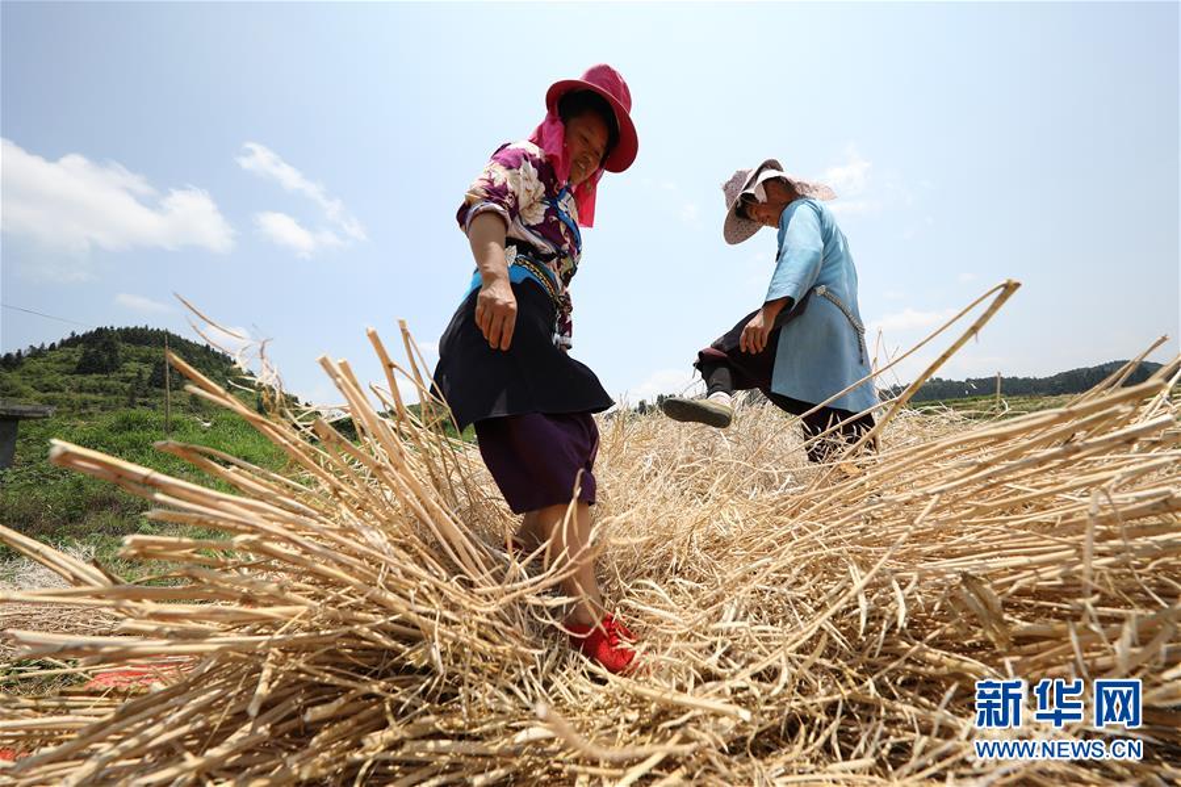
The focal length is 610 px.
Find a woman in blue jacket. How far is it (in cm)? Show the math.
Location: (791, 317)
Edges: (778, 162), (809, 459)
Apparent size = sqrt((809 - 778)^2 + (459 - 162)^2) = 299 px
Actual size: about 98.9 cm
Depth = focal length * actual size / apparent size = 610 * 98.9 / 299 = 201.8 cm
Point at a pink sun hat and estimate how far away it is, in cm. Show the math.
Location: (612, 97)
Edges: (582, 75), (635, 159)
Apparent size = sqrt((635 - 582)^2 + (159 - 75)^2) = 99 px
Actual size: about 23.5 cm
Depth = focal length * actual size / apparent size = 610 * 23.5 / 99 = 144.8 cm
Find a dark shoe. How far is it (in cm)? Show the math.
Location: (699, 411)
Edges: (661, 405), (733, 417)
Apparent size = sqrt((733 - 661)^2 + (417 - 405)^2) = 73 px
Actual size: about 22.3 cm
Depth = focal length * actual size / apparent size = 610 * 22.3 / 73 = 186.3 cm
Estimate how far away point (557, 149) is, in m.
1.37
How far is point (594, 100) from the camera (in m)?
1.44
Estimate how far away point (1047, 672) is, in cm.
82.0
